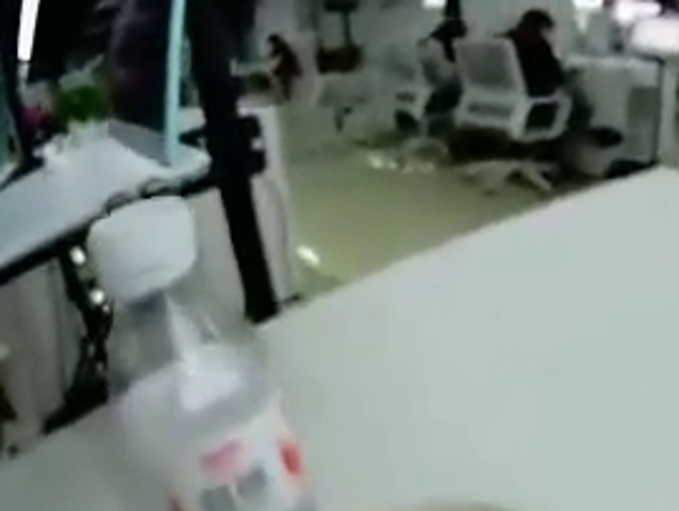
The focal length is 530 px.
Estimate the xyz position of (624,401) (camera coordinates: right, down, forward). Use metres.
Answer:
(0.176, 0.085, 0.288)

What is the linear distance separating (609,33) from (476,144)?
3.950ft

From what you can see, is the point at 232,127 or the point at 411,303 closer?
the point at 411,303

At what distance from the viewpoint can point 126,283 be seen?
0.143 m

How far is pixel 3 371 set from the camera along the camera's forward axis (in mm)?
1286

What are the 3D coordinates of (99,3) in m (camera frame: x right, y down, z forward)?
(-2.157, -2.350, 4.051)

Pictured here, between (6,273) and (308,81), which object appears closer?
(6,273)

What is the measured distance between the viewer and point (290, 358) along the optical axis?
38.6cm

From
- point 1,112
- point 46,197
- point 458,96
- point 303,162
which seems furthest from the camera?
point 303,162

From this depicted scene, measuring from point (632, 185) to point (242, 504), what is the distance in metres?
0.697

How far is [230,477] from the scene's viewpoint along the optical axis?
157 millimetres

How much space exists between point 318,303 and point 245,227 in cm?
14.7

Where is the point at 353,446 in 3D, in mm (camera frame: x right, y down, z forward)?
(7, 109, 292)

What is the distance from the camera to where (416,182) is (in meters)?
3.284

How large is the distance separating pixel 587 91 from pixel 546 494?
329.8 cm

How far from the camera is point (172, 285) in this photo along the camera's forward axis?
14.9 cm

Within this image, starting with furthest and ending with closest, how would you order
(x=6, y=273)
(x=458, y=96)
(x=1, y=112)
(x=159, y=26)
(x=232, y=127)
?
(x=458, y=96) > (x=1, y=112) > (x=232, y=127) > (x=159, y=26) > (x=6, y=273)

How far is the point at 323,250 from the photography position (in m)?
2.482

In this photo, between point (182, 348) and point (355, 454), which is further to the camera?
point (355, 454)

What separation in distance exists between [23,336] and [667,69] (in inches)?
138.36

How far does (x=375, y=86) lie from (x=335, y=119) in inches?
17.18

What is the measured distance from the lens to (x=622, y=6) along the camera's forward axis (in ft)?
9.037

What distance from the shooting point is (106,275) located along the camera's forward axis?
143 mm
